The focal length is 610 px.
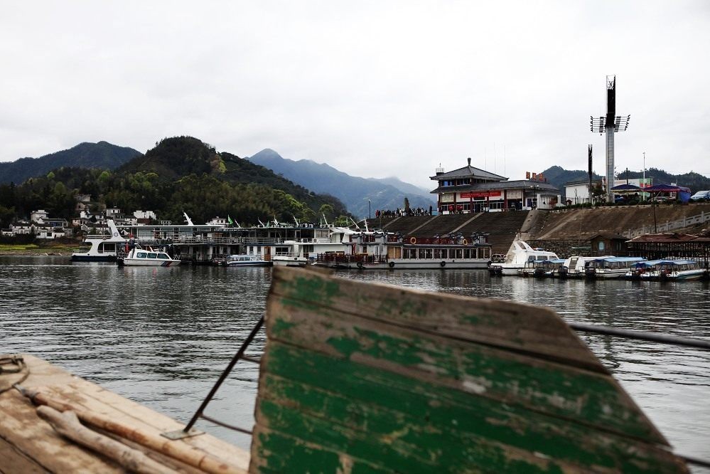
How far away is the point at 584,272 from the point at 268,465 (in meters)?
40.4

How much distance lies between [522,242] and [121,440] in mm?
48779

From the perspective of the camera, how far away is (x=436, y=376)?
2321 millimetres

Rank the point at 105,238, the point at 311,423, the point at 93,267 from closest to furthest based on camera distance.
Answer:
the point at 311,423
the point at 93,267
the point at 105,238

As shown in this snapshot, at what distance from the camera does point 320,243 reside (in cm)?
6065

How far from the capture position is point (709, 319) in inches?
764

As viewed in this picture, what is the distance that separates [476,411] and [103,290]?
32.0m

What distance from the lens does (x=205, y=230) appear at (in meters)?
69.1

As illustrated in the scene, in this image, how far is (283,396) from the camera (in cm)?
275

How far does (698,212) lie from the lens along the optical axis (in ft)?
186

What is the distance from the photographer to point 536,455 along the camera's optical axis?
6.92 ft

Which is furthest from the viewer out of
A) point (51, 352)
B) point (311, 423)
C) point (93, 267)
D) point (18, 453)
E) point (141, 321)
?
point (93, 267)

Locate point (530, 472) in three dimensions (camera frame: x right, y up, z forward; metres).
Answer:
(0.61, -0.82, 2.12)

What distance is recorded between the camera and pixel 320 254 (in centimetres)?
5884

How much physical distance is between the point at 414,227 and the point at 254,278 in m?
40.8

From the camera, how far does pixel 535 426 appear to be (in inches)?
83.2

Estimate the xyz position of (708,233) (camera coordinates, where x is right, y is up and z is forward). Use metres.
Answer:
(27.80, 0.25, 47.64)

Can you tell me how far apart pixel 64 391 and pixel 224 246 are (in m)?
60.4

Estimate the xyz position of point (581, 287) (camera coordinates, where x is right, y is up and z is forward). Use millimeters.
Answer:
(12556, -2786, 33634)

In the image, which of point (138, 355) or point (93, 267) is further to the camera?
point (93, 267)

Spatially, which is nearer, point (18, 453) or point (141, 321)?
point (18, 453)

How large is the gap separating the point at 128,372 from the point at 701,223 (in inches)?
2107

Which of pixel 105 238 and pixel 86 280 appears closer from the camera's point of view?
pixel 86 280
